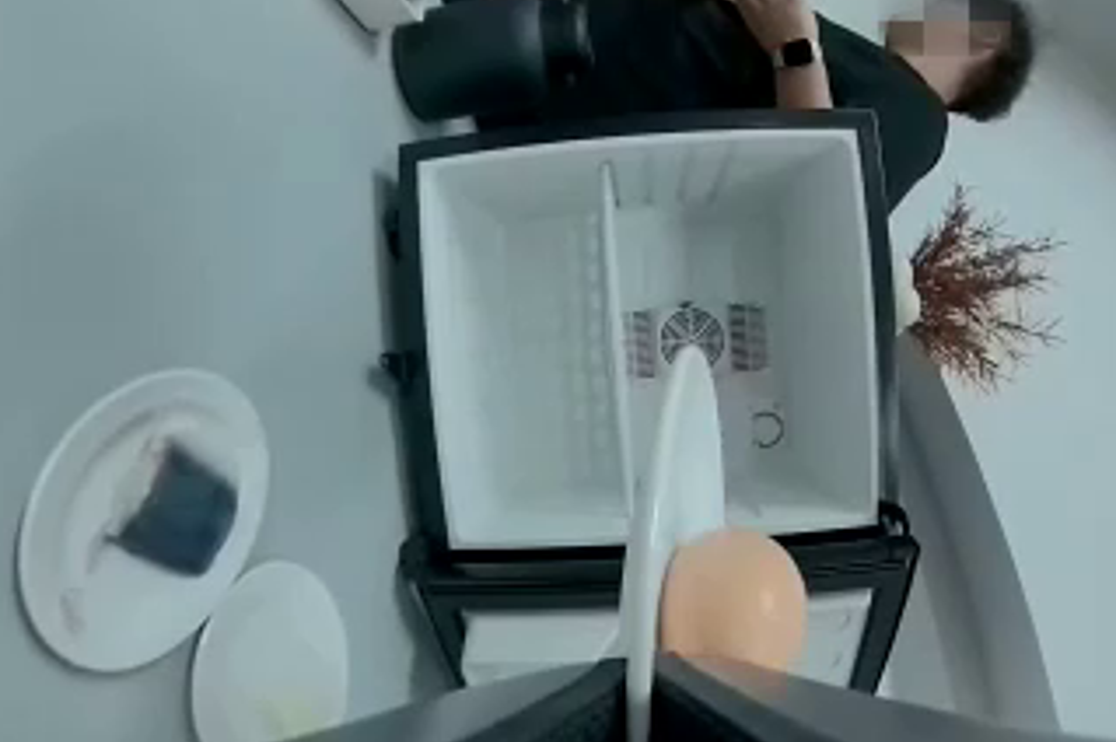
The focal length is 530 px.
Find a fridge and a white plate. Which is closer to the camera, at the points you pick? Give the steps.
Fridge: at (561, 260), depth ≈ 67.1 cm
White plate: at (274, 645), depth ≈ 28.7 cm
Compare the depths: 28.7 < 67.1
Answer: white plate
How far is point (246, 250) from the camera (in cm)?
30.3
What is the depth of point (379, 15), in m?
0.419
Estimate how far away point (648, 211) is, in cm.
65.5
